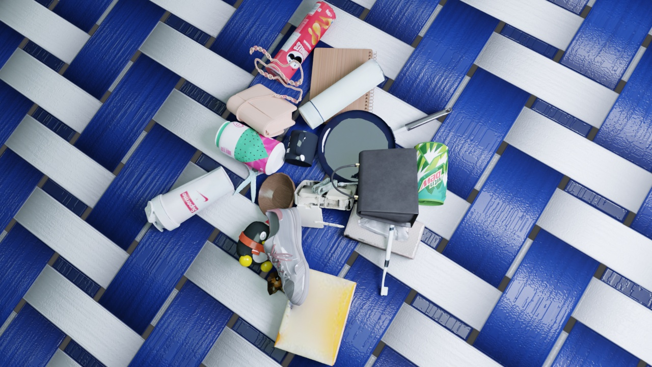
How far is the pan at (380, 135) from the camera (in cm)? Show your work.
Opposite edges: (345, 182), (447, 108)
True size ≈ 31.9 cm
Size in the image = √((447 - 345)² + (182 - 108)²) = 126 px
Focal length ≈ 470 px
Depth = focal length × true size / size in the image = 470 × 31.9 / 126 = 119.0 cm
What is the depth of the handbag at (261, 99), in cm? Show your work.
Opposite edges: (295, 60), (262, 135)
True size ≈ 20.4 cm
Size in the image = √((295 - 262)² + (135 - 60)²) = 82 px
Depth = focal length × true size / size in the image = 470 × 20.4 / 82 = 116.9 cm
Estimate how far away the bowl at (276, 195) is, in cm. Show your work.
Opposite edges: (276, 172), (276, 208)
True size ≈ 9.1 cm
Size in the image = 208 - 172 = 36 px
Depth = focal length × true size / size in the image = 470 × 9.1 / 36 = 118.8 cm
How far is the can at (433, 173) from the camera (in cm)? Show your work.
Opposite edges: (431, 141), (431, 205)
True size ≈ 15.6 cm
Size in the image = 205 - 141 = 64 px
Depth = focal length × true size / size in the image = 470 × 15.6 / 64 = 114.6 cm
